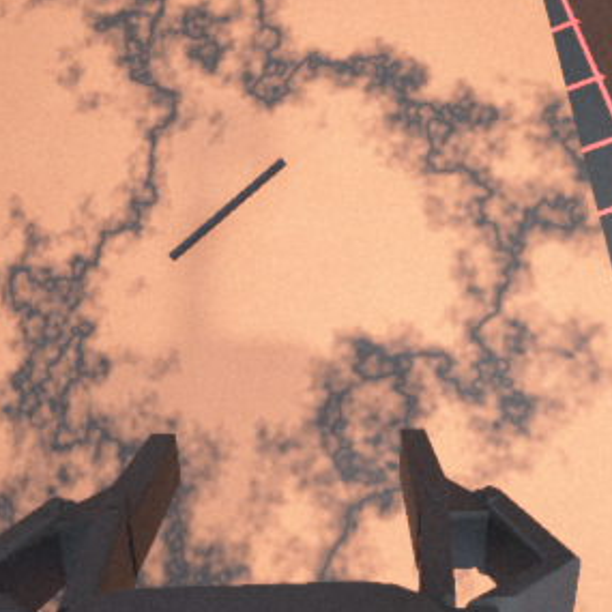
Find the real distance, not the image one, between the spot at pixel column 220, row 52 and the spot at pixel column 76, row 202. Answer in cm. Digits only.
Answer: 12.6
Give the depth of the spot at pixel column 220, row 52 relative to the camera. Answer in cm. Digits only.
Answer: 30.3
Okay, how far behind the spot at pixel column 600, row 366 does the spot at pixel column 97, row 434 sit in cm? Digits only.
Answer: 7.3
